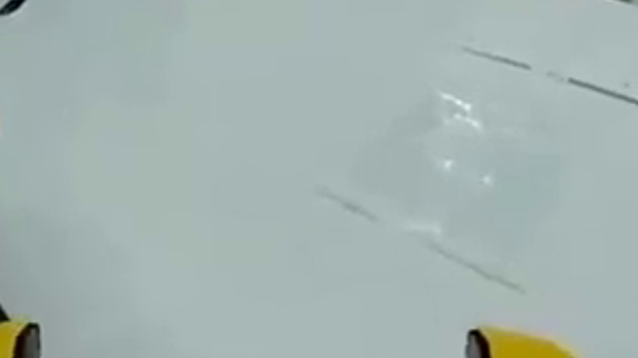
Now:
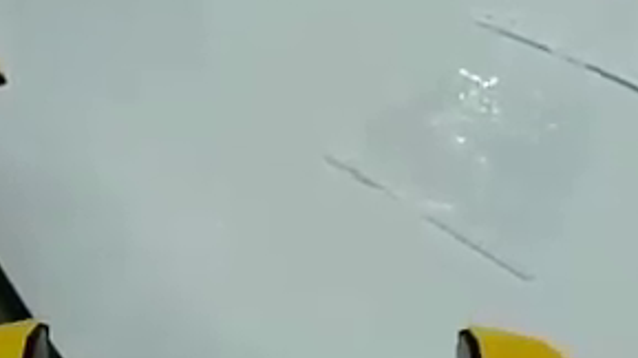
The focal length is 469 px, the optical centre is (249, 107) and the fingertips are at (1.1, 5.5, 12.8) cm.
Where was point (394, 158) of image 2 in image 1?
[381, 184]
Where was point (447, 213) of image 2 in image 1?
[435, 233]
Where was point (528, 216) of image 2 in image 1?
[517, 229]
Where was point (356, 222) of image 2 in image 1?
[346, 247]
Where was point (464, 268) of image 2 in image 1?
[455, 285]
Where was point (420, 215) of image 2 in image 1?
[408, 237]
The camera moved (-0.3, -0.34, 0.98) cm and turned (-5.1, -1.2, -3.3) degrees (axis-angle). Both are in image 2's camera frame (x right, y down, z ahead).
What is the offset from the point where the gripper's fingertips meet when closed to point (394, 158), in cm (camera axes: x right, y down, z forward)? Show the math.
Match in image 1: (381, 184)
Lens distortion: small
Without the rotation = (381, 184) rotated by (5.1, 1.2, 3.3) degrees = (387, 150)
Disparity in y = 150 - 158 = -8 px, too small to triangulate
Estimated depth ≈ 33.6 cm
Right of the camera ≈ 10.8 cm
Down from the camera ≈ 3.8 cm
From the fingertips = (right, down, depth) - fingertips = (10.8, 3.8, 33.6) - (1.1, 5.5, 12.8) = (9.7, -1.7, 20.8) cm
Between the fingers? no
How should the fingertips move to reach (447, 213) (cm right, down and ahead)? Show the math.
Match in image 1: (435, 233)
Lens distortion: too large to triangulate
Estimated depth ≈ 28.7 cm
Right of the camera ≈ 13.2 cm
Down from the camera ≈ 7.1 cm
From the fingertips = (right, down, depth) - fingertips = (13.2, 7.1, 28.7) - (1.1, 5.5, 12.8) = (12.1, 1.6, 15.9) cm
Between the fingers? no
